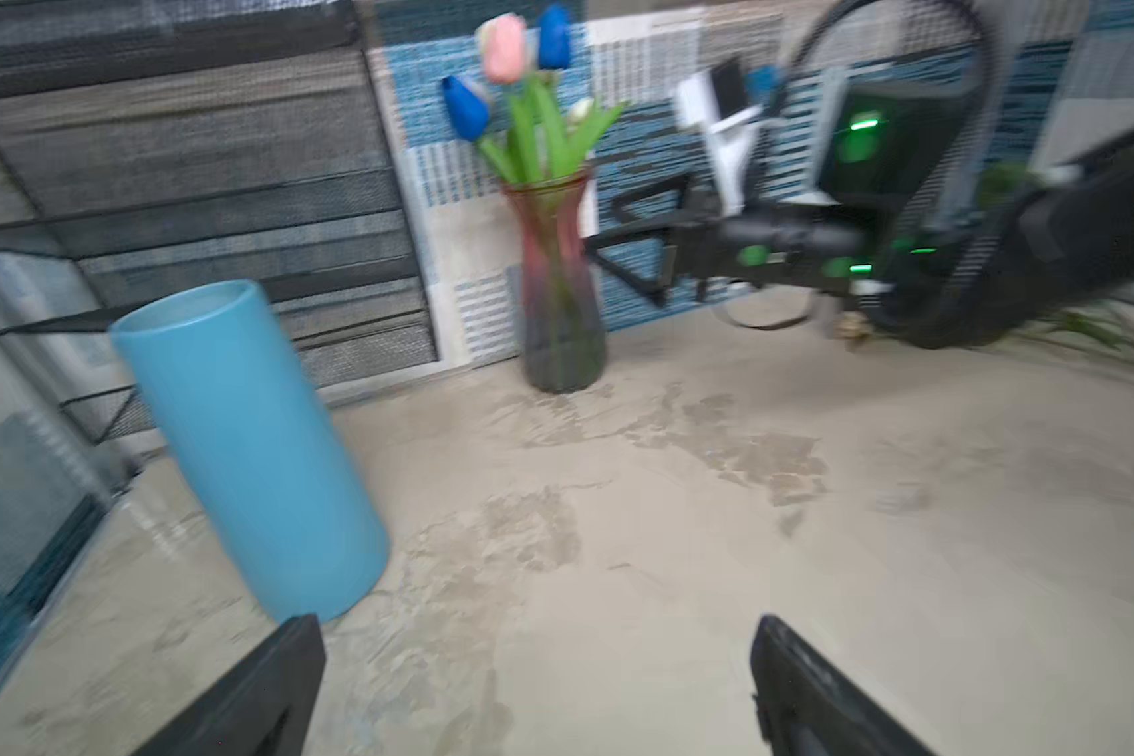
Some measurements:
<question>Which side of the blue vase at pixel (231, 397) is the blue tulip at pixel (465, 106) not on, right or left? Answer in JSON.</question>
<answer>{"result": "left"}</answer>
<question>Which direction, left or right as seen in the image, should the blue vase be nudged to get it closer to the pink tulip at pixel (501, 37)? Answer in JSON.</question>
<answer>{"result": "right"}</answer>
